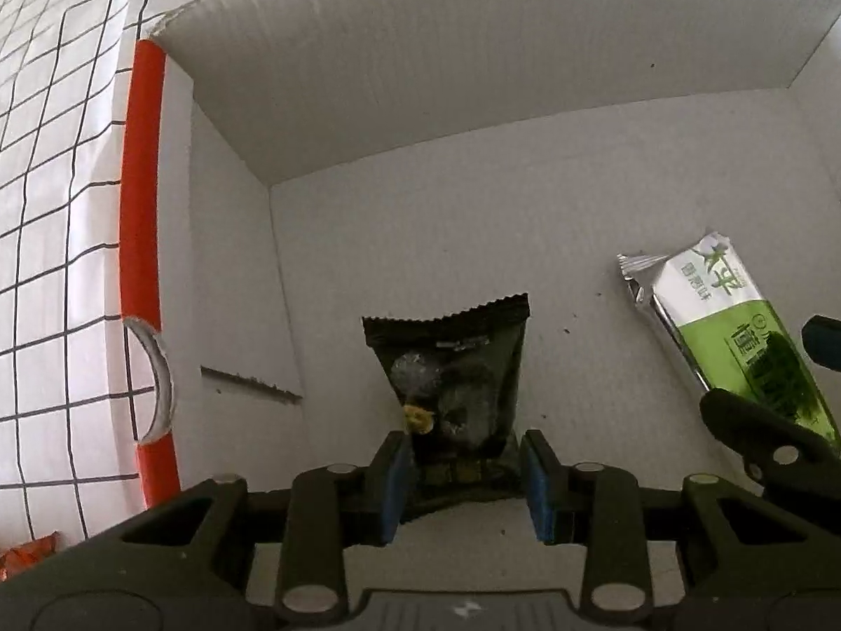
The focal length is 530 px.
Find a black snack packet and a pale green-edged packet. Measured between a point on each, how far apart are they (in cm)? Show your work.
Black snack packet: pixel (449, 369), depth ≈ 15.7 cm
Pale green-edged packet: pixel (725, 334), depth ≈ 17.6 cm
Gap in the image plane ≈ 10.0 cm
Depth gap = 17.6 - 15.7 = 1.9 cm
Total distance = √(gap in the image plane² + depth gap²) = √(10.0² + 1.9²) = 10.2 cm
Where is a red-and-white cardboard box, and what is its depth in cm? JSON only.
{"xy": [434, 121], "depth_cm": 20.7}
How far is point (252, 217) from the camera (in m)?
0.192
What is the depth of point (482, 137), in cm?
21.9
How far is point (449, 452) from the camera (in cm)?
15.7
